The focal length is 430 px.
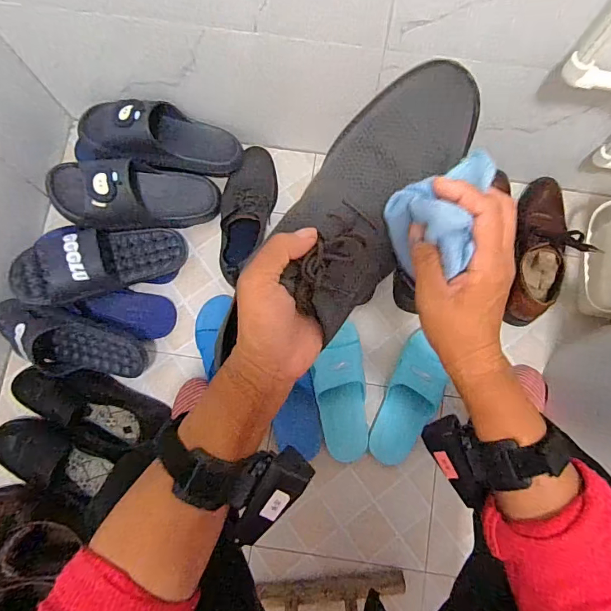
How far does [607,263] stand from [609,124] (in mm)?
258

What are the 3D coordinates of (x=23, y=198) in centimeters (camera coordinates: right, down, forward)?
(-52.2, -19.7, 83.0)

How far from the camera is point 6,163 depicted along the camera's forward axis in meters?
0.78

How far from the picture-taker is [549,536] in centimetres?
27.2

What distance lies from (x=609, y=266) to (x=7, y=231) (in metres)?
1.07

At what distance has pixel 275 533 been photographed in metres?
0.74

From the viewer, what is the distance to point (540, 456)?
284 mm

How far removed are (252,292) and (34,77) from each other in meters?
0.78

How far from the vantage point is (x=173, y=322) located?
0.85 metres

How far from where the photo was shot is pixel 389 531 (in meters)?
0.75

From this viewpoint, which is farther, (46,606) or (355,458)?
(355,458)

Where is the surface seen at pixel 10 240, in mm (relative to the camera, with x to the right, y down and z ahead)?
(-546, -119, 828)

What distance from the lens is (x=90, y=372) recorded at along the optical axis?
797 mm

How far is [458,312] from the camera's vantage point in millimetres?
288

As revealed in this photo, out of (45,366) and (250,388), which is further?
(45,366)

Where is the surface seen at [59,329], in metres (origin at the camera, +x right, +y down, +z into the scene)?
(-0.430, 0.043, 0.776)

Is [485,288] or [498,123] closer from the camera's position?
[485,288]

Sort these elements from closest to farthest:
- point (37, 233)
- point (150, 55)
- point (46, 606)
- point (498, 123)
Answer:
1. point (46, 606)
2. point (498, 123)
3. point (150, 55)
4. point (37, 233)

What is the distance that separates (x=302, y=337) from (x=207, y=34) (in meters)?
0.69

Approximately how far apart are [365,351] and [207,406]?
1.783ft

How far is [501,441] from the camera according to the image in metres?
0.30

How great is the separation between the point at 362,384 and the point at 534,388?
0.992ft

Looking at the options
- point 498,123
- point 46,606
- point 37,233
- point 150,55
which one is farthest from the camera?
point 37,233
